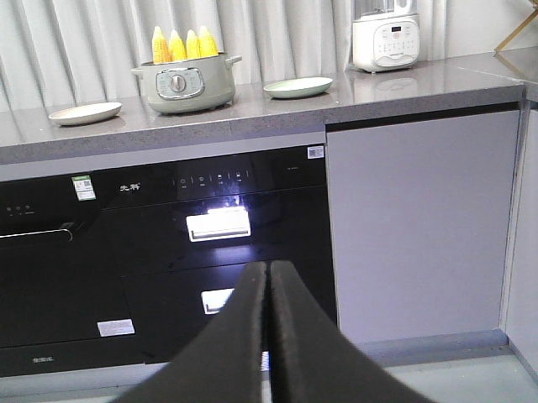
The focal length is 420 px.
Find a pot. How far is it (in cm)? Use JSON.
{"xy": [191, 84], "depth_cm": 105.5}
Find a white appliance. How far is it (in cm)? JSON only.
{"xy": [385, 24], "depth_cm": 131.5}
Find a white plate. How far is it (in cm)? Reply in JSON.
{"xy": [88, 113], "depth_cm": 124.5}
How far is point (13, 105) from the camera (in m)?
1.634
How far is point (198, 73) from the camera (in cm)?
105.6
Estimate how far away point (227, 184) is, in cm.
106.8
